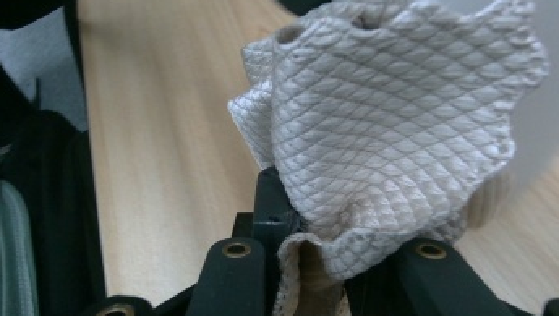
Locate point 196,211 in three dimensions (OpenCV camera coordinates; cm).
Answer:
(-4.2, 2.7, 17.8)

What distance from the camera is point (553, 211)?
5.32 inches

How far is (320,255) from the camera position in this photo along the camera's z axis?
0.253 ft

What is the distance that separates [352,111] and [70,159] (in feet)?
0.996

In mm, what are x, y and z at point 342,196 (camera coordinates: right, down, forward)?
(13, 8, 74)

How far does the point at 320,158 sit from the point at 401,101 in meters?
0.018

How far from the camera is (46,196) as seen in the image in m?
0.264

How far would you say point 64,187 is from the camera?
274 millimetres

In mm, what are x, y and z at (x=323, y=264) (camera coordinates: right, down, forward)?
(10, 24, 78)

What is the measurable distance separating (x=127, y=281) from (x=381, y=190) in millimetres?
146

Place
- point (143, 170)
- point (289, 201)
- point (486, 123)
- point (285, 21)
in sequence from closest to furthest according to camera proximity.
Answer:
point (486, 123)
point (289, 201)
point (143, 170)
point (285, 21)

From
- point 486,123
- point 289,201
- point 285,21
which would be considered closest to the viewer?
point 486,123

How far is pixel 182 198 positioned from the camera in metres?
0.184

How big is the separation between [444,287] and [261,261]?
33mm

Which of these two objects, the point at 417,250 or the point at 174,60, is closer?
the point at 417,250

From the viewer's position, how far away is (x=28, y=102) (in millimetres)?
377

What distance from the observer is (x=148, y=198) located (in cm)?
19.0

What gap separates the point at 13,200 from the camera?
26.2 centimetres

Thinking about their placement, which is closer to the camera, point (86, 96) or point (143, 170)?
point (143, 170)

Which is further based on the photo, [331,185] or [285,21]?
[285,21]

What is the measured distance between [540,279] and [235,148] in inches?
5.69

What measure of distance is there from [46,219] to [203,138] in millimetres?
146

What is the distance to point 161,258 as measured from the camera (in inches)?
6.71
